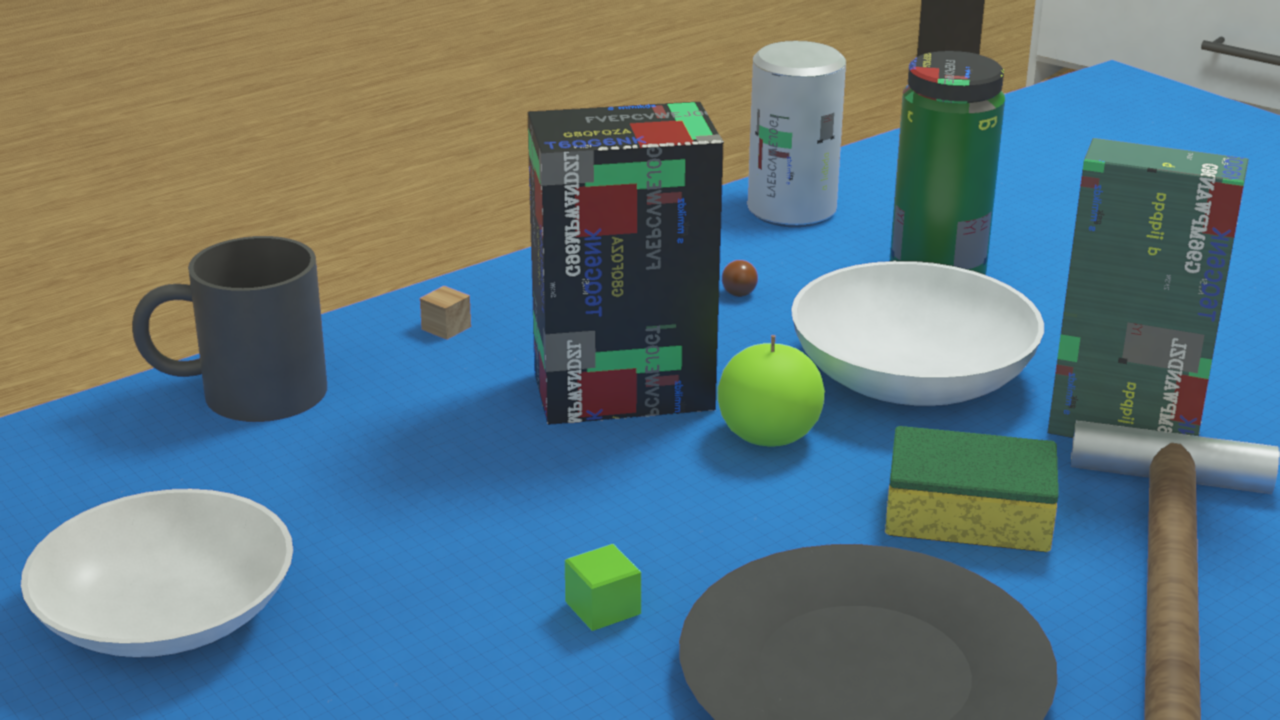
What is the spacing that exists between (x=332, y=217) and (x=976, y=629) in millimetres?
2082

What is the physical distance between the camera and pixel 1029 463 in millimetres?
965

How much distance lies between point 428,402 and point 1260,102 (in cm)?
129.5

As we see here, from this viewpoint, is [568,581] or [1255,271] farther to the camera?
[1255,271]

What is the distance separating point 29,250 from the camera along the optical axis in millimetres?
2719

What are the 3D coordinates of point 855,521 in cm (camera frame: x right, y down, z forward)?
(11.8, 8.8, 98.2)

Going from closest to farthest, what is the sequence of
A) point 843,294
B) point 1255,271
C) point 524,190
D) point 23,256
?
1. point 843,294
2. point 1255,271
3. point 23,256
4. point 524,190

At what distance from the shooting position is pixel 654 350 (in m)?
1.06

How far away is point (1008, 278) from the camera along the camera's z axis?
1.25 m

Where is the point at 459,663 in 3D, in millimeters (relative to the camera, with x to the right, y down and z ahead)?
(-88, 147, 873)

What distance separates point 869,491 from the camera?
39.70 inches

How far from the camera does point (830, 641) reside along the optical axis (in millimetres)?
883

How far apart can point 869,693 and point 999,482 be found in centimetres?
15.9

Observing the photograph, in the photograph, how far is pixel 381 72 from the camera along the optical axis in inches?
134.28

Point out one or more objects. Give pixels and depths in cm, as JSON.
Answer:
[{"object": "sponge", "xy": [973, 489], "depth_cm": 94.4}, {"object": "box", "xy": [625, 260], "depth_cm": 102.6}]

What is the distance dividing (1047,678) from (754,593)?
150 millimetres

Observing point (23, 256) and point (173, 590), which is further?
point (23, 256)

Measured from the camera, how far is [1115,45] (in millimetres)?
2116
